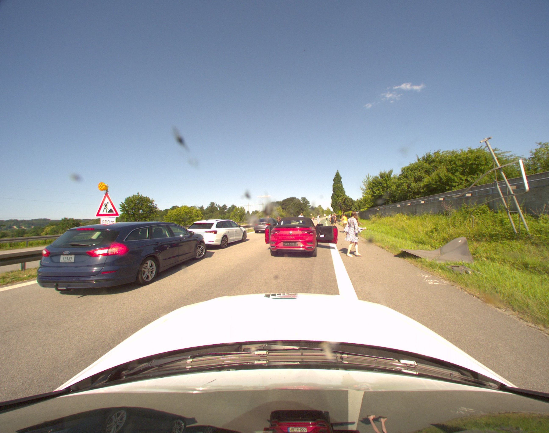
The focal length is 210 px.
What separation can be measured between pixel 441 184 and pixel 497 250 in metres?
10.4

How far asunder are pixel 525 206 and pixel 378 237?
18.9 ft

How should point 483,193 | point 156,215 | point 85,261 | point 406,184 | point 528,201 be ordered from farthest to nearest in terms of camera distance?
point 156,215 > point 406,184 > point 483,193 > point 528,201 > point 85,261

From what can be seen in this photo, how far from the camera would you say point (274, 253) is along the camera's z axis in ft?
25.7

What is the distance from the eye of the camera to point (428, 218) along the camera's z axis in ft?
44.1

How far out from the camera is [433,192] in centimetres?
1667

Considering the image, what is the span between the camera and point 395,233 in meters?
15.1

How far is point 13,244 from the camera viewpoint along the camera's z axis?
16.5m

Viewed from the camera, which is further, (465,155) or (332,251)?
(465,155)

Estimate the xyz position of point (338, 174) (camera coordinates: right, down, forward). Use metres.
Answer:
(18.50, -12.18, 62.89)

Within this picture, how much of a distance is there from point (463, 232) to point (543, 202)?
2.49m

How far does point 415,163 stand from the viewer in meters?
19.7

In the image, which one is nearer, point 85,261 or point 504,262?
point 85,261

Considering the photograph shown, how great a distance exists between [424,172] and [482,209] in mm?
11239

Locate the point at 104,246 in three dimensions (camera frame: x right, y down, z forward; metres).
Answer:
(-3.46, 0.61, 4.07)

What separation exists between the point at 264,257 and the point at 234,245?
4.15m

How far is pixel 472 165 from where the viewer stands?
43.8ft

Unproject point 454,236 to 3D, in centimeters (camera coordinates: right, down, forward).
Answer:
(814, 95, 951)

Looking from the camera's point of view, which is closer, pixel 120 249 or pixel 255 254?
pixel 120 249

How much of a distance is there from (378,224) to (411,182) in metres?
5.31

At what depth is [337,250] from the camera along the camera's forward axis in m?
8.99

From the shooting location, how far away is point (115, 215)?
27.9ft

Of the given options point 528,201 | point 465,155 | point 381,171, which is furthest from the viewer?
point 381,171
